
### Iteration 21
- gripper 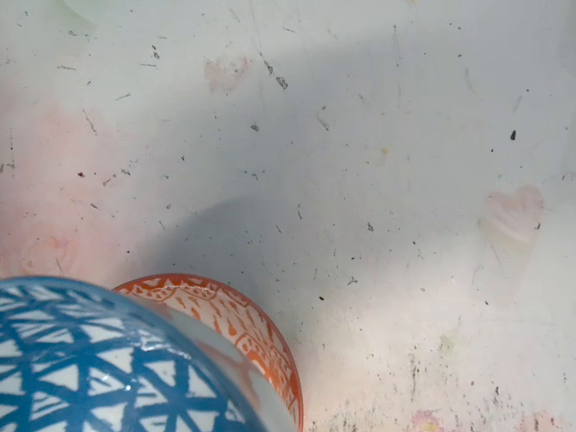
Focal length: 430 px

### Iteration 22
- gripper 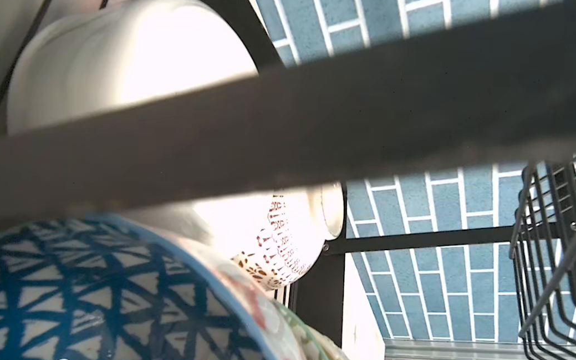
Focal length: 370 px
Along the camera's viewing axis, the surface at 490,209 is 19.8 inches out.
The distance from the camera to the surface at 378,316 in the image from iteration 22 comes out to 29.3 inches.
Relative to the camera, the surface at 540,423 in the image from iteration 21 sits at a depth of 8.8 inches.
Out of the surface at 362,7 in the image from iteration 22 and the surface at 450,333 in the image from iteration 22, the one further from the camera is the surface at 450,333 in the image from iteration 22.
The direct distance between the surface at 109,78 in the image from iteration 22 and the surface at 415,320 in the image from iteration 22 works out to 29.1 inches.
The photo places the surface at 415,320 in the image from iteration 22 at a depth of 28.3 inches.
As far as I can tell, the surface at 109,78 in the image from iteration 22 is 4.5 inches from the camera.
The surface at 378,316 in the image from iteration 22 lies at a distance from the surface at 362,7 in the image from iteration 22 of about 22.2 inches.
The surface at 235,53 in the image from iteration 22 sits 6.7 inches from the camera.
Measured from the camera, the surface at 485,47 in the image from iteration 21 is 11.1 inches away.
